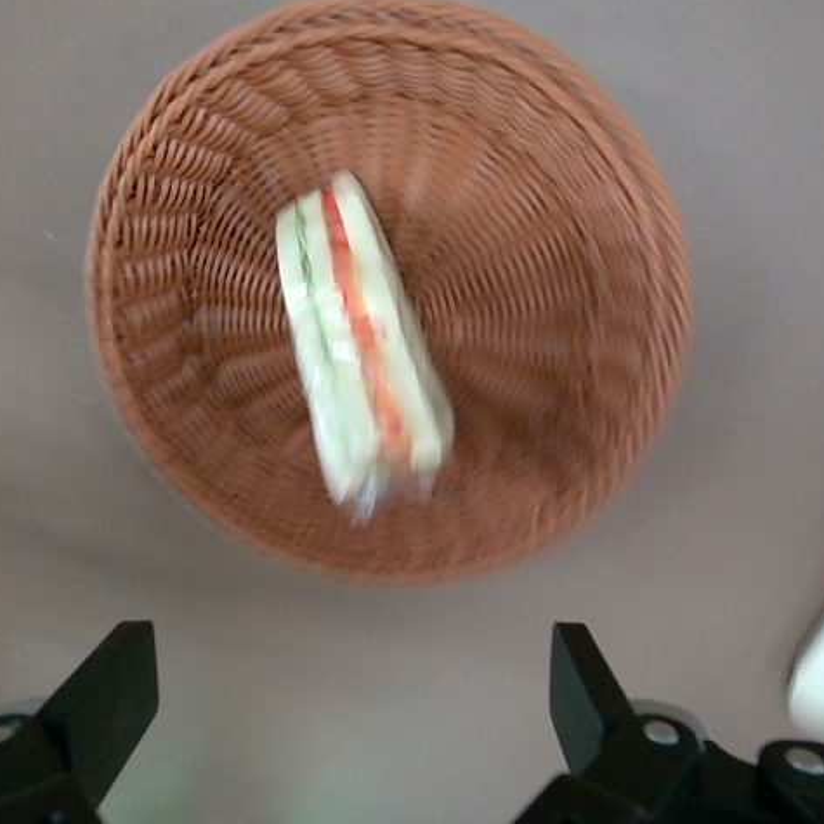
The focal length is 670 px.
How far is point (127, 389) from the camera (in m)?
0.351
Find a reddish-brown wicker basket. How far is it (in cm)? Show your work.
Position in the image: (517, 191)
Edge pixels: (234, 33), (542, 546)
Size in pixels = √((542 - 234)² + (546 - 33)²) = 598 px
Physical size ≈ 28.8 cm
Distance = focal length · physical size / size in pixels = 670 · 28.8 / 598 = 32.3 cm
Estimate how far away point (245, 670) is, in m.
0.492
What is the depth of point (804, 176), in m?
0.337
